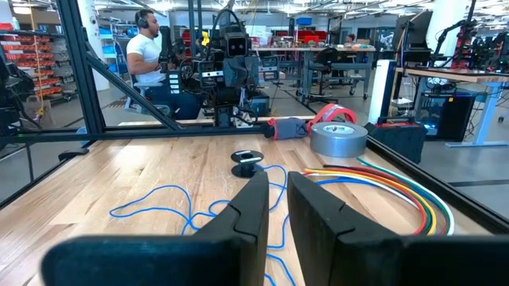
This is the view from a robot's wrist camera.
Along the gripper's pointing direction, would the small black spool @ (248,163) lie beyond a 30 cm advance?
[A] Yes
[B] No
A
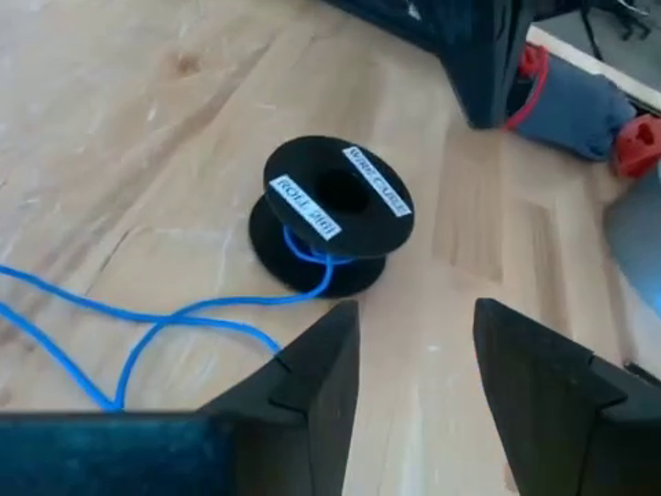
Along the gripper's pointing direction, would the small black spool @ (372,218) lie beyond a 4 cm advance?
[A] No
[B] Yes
B
